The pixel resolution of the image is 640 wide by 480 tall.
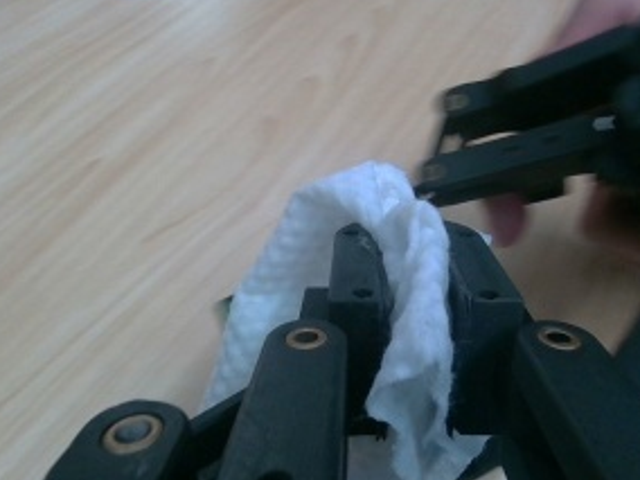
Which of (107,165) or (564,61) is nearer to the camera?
(564,61)

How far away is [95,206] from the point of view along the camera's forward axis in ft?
0.836

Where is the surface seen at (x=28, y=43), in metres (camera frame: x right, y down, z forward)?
(-0.185, -0.125, 0.327)

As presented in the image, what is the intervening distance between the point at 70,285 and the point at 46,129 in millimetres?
106

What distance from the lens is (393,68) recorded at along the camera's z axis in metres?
0.305

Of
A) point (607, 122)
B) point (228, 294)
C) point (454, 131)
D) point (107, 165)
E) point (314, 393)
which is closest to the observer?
point (314, 393)

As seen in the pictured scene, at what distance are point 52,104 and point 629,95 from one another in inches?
11.67

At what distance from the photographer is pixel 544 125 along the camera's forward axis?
0.461 feet

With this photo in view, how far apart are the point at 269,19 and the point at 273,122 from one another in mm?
98

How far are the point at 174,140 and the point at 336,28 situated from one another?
0.136 m

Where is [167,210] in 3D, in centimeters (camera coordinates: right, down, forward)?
(-7.5, -1.5, 25.1)

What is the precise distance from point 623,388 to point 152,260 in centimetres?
21.3

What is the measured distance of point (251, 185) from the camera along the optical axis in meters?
0.259

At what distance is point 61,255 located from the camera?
0.240m

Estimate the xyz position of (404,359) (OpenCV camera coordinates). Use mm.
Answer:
(13, 18, 74)

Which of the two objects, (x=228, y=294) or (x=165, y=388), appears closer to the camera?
(x=165, y=388)

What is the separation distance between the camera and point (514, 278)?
22.4 cm

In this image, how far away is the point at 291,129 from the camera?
0.917 feet

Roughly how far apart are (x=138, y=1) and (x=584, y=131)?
1.077 ft

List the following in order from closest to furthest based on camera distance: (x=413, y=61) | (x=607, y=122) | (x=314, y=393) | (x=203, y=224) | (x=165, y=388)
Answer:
(x=314, y=393) < (x=607, y=122) < (x=165, y=388) < (x=203, y=224) < (x=413, y=61)

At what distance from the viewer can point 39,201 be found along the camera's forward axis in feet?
0.845

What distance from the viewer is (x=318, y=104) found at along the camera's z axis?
11.39 inches

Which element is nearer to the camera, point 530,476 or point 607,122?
point 530,476
